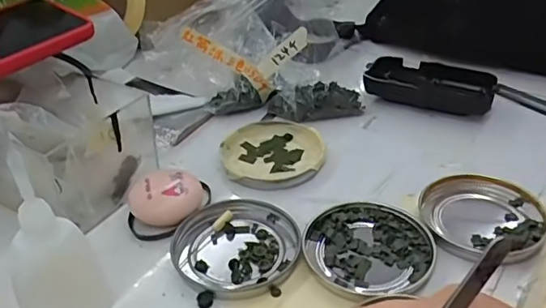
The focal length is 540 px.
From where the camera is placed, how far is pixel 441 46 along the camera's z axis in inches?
23.85

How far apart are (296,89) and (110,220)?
0.19 meters

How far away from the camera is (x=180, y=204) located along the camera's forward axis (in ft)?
1.17

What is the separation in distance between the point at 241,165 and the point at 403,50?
0.26 metres

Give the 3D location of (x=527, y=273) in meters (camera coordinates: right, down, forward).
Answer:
(0.151, 0.071, 0.322)

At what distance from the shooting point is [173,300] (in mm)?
316

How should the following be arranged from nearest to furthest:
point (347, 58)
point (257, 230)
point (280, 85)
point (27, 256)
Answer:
point (27, 256) → point (257, 230) → point (280, 85) → point (347, 58)

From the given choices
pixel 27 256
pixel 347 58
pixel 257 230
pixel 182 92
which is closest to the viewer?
pixel 27 256

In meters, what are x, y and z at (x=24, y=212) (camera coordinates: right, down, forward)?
(-0.119, 0.028, 0.261)

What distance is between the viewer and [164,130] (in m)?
0.45

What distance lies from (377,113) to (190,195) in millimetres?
191

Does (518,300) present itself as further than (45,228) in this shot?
Yes

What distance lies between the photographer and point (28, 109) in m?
0.36

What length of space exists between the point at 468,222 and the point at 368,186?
85 mm

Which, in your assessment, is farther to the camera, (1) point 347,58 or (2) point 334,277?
(1) point 347,58

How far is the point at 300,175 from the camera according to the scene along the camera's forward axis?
15.71 inches

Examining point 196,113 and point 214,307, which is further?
point 196,113

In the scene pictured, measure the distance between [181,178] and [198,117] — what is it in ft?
0.36

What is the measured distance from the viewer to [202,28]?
0.53 meters

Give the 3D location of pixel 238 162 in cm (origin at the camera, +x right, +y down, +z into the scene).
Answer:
(-2.7, 0.7, 42.3)

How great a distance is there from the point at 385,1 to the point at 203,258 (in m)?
0.37

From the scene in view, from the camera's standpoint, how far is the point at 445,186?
384 mm

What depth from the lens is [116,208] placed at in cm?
38.2
